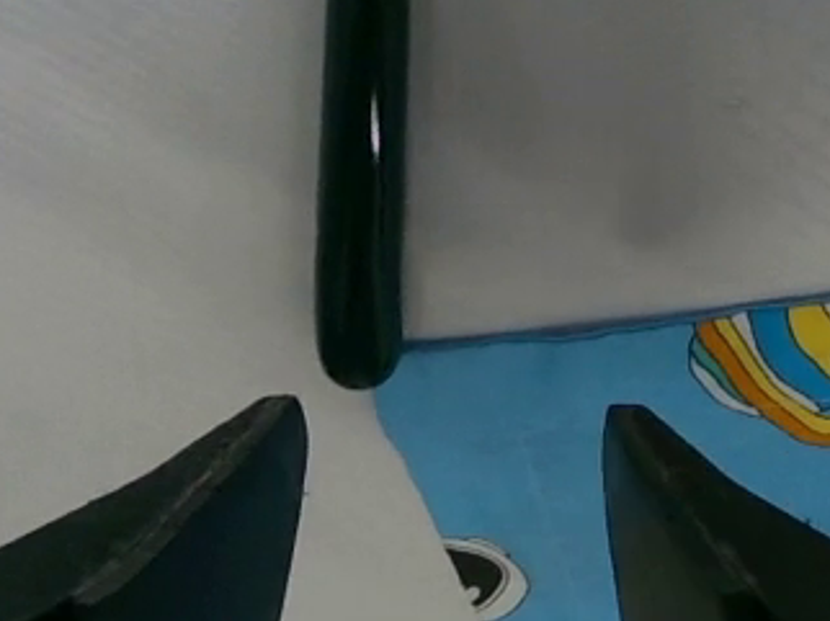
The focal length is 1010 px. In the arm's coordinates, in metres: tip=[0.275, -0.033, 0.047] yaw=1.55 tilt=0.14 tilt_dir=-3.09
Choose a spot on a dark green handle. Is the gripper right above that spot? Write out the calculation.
Dark green handle: at (364, 65)
Going straight down, the gripper lands at: (461, 273)
Error right in the image ≈ -0.013 m
Error up in the image ≈ 0.043 m
Image right, in the arm's axes = (cos(yaw), sin(yaw)) = (cos(1.55), sin(1.55)) = (0.021, 1.000)
Image up, in the arm's axes = (-sin(yaw), cos(yaw)) = (-1.000, 0.021)
Move = error right × image right + error up × image up = -0.013 × (0.021, 1.000) + 0.043 × (-1.000, 0.021) = (-0.043, -0.012) m
Target = tip + move = (0.275, -0.033) + (-0.043, -0.012) = (0.232, -0.045) m
Length of the move = √((-0.043)² + (-0.012)²) = 0.045 m
Lined up (within 0.02 m)? 0.045 ≥ 0.02, so no
